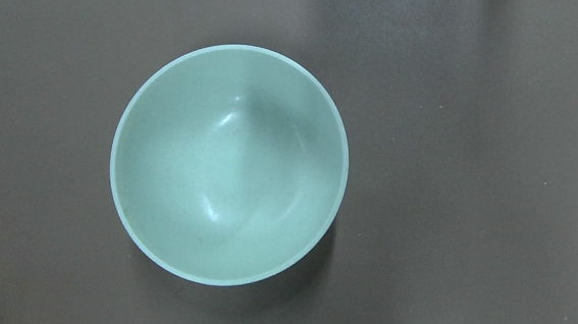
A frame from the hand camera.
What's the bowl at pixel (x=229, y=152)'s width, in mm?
Around 133 mm

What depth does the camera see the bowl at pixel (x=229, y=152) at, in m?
Around 0.31 m

